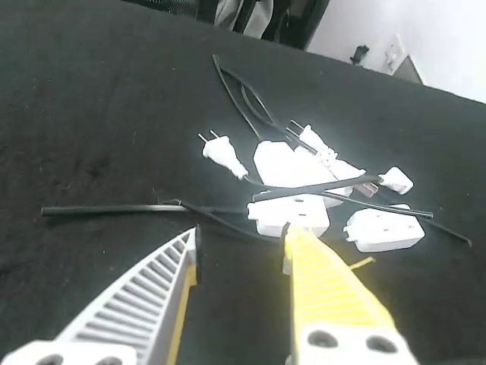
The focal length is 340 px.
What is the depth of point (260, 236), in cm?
23.9
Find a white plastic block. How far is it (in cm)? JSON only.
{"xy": [377, 231], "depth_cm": 25.0}
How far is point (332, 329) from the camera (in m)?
0.074
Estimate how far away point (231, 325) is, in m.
0.201
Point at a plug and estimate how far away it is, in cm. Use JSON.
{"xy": [218, 148], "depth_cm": 26.7}
